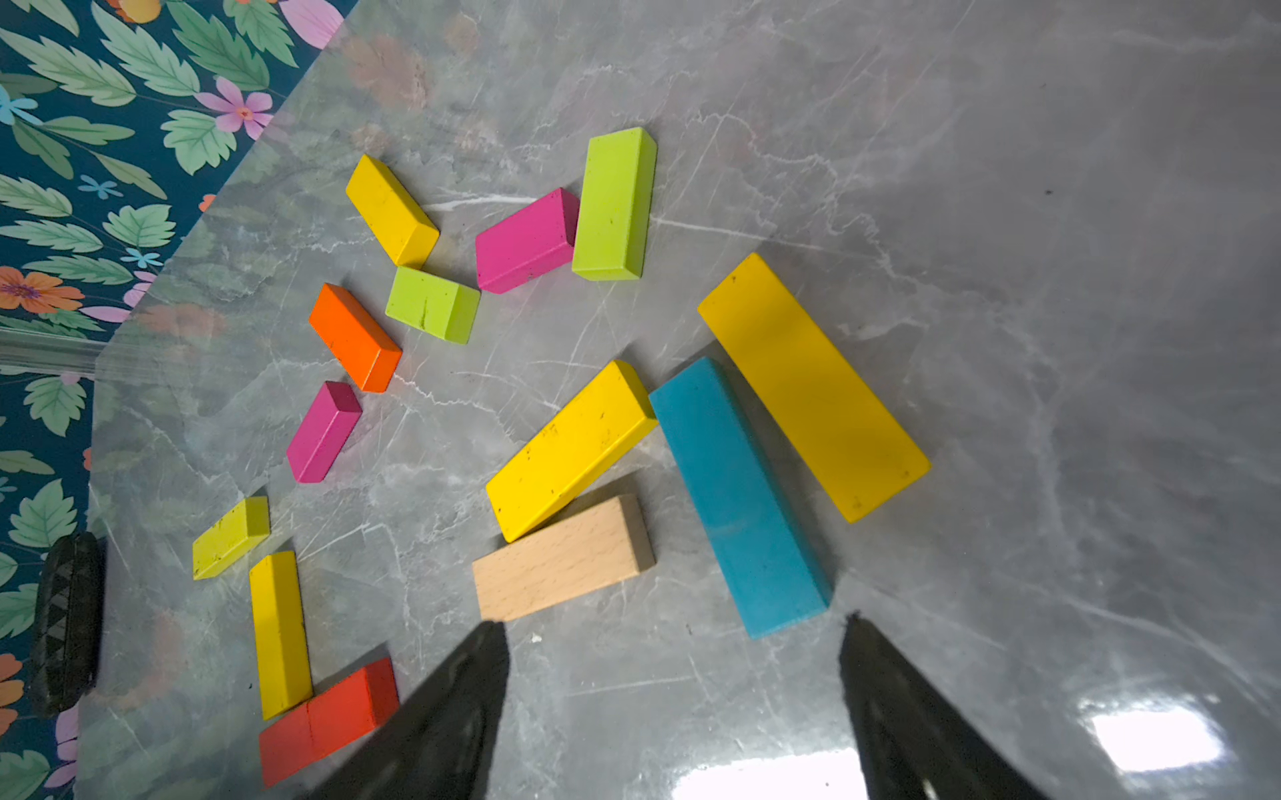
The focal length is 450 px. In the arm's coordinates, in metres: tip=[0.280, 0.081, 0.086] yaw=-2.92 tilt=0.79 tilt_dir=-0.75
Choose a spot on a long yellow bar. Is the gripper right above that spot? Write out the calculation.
Long yellow bar: at (811, 387)
Spot straight below the gripper: (751, 584)
Gap right in the image ≈ 0.022 m
Gap up in the image ≈ 0.061 m
Image right, in the arm's axes = (cos(yaw), sin(yaw)) = (cos(-2.92), sin(-2.92)) = (-0.976, -0.220)
Image up, in the arm's axes = (-sin(yaw), cos(yaw)) = (0.220, -0.976)
Move = gap right × image right + gap up × image up = 0.022 × (-0.976, -0.220) + 0.061 × (0.220, -0.976) = (-0.008, -0.064) m
Goal = tip + move = (0.280, 0.081) + (-0.008, -0.064) = (0.272, 0.017) m
Length of the move = √((-0.008)² + (-0.064)²) = 0.064 m
Lined up (within 0.02 m)? 0.064 ≥ 0.02, so no
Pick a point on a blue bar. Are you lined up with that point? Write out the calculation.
Blue bar: at (738, 495)
Spot straight below the gripper: (751, 584)
Gap right in the image ≈ -0.004 m
Gap up in the image ≈ 0.027 m
Image right, in the arm's axes = (cos(yaw), sin(yaw)) = (cos(-2.92), sin(-2.92)) = (-0.976, -0.220)
Image up, in the arm's axes = (-sin(yaw), cos(yaw)) = (0.220, -0.976)
Move = gap right × image right + gap up × image up = -0.004 × (-0.976, -0.220) + 0.027 × (0.220, -0.976) = (0.010, -0.025) m
Goal = tip + move = (0.280, 0.081) + (0.010, -0.025) = (0.290, 0.056) m
Length of the move = √(0.010² + (-0.025)²) = 0.027 m
Lined up (within 0.02 m)? 0.027 ≥ 0.02, so no
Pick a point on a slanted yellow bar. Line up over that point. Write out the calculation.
Slanted yellow bar: at (568, 451)
Spot straight below the gripper: (751, 584)
Gap right in the image ≈ -0.081 m
Gap up in the image ≈ 0.042 m
Image right, in the arm's axes = (cos(yaw), sin(yaw)) = (cos(-2.92), sin(-2.92)) = (-0.976, -0.220)
Image up, in the arm's axes = (-sin(yaw), cos(yaw)) = (0.220, -0.976)
Move = gap right × image right + gap up × image up = -0.081 × (-0.976, -0.220) + 0.042 × (0.220, -0.976) = (0.088, -0.023) m
Goal = tip + move = (0.280, 0.081) + (0.088, -0.023) = (0.368, 0.058) m
Length of the move = √(0.088² + (-0.023)²) = 0.091 m
Lined up already (within 0.02 m)? 0.091 ≥ 0.02, so no
